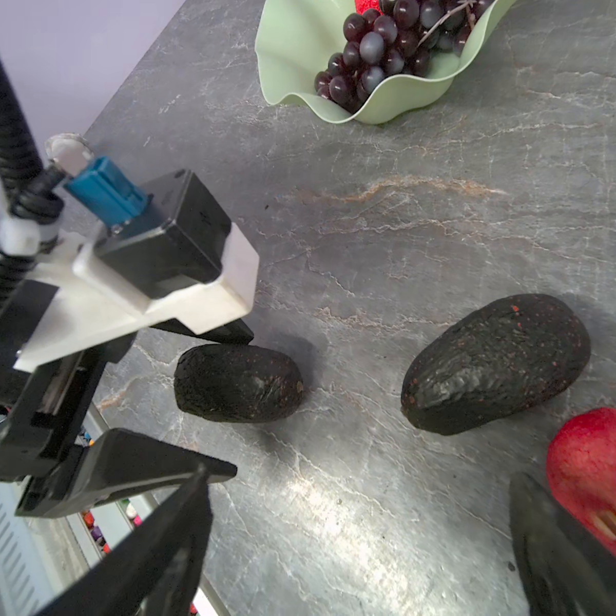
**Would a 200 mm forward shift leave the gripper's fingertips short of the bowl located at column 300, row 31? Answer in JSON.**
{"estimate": true}

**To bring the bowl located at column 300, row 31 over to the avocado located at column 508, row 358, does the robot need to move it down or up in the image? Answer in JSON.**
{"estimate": "down"}

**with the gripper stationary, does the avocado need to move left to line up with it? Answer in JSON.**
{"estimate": true}

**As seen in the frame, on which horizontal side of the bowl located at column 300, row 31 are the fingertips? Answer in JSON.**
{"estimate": "right"}

